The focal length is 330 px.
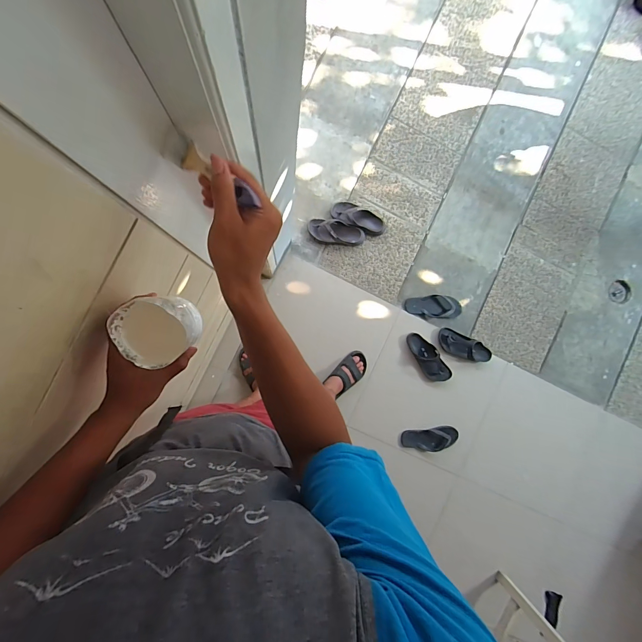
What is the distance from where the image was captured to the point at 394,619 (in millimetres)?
211

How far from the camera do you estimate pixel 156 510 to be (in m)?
0.29

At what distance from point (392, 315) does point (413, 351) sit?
199 millimetres

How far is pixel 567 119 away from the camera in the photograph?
1.75 meters

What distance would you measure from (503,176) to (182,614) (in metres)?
2.02

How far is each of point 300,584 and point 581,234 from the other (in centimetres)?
210.8

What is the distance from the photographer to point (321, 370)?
1558mm

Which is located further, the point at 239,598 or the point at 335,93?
the point at 335,93

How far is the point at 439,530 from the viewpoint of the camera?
1.77m

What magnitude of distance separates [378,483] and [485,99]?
199.8 centimetres

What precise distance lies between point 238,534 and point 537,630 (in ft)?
6.25

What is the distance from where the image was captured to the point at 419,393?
158.8 cm

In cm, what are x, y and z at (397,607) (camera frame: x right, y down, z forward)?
(5.1, 19.0, 22.0)

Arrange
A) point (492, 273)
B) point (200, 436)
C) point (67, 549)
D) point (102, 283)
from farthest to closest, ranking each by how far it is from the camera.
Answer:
point (492, 273), point (200, 436), point (102, 283), point (67, 549)

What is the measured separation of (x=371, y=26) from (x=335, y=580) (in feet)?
7.10

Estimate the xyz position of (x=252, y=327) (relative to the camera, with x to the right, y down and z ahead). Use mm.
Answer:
(-78, 8, 383)

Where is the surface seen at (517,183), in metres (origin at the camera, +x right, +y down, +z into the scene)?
(1.014, -0.710, 1.714)

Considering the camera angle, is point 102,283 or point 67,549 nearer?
point 67,549

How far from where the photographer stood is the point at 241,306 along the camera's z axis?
1.207 feet

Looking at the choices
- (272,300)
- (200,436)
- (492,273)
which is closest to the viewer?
(200,436)

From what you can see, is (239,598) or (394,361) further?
(394,361)

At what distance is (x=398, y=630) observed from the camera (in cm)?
20.5

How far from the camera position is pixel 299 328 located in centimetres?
153.3
